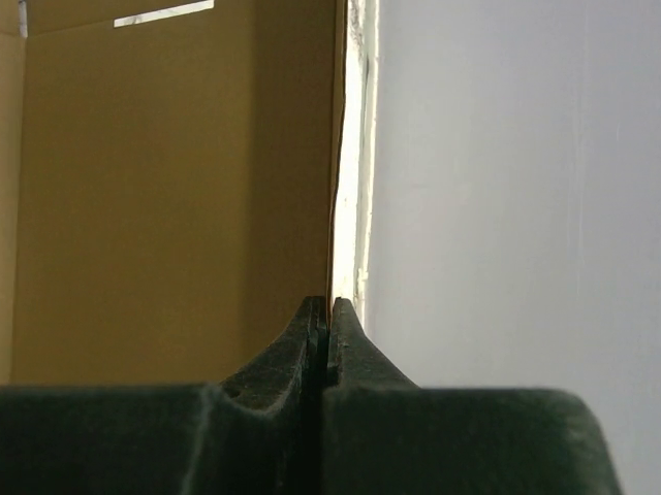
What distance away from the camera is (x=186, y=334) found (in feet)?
0.727

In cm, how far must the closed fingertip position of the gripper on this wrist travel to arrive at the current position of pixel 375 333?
41.7

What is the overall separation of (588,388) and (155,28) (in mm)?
440

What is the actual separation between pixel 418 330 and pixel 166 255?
1.167 feet

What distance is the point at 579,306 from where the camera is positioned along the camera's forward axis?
0.407 m

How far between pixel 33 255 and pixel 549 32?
480mm

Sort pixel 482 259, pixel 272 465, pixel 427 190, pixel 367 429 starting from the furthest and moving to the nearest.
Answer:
pixel 427 190, pixel 482 259, pixel 272 465, pixel 367 429

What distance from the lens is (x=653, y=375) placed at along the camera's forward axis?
36.7 cm

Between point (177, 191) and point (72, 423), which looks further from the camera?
point (177, 191)

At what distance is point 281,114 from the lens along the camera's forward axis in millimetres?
203

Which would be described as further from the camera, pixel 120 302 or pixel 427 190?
pixel 427 190

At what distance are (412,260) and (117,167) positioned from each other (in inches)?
14.13

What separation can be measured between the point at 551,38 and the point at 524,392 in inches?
19.74

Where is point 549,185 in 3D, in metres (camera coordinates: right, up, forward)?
(0.215, 0.061, 0.429)

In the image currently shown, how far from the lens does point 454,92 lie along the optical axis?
0.500 meters

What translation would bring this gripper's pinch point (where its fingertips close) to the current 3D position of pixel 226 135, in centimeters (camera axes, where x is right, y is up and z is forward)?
(-4.9, 7.3, 6.5)

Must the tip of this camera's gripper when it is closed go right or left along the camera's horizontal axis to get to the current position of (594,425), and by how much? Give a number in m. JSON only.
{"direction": "right", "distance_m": 0.019}

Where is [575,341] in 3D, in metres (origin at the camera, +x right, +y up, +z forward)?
(0.230, -0.088, 0.408)

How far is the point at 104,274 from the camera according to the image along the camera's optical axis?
24.4cm

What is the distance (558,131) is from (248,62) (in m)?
0.340

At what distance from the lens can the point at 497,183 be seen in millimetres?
464

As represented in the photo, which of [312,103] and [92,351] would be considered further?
[92,351]

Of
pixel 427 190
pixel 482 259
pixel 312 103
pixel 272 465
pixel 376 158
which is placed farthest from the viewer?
pixel 376 158

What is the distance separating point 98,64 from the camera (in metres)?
0.247

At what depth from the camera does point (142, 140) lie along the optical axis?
23.5 centimetres

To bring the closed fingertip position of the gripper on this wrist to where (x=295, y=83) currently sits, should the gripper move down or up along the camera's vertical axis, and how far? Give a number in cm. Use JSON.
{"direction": "up", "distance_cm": 9.3}

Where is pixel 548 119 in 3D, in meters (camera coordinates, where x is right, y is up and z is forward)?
(0.216, 0.127, 0.433)
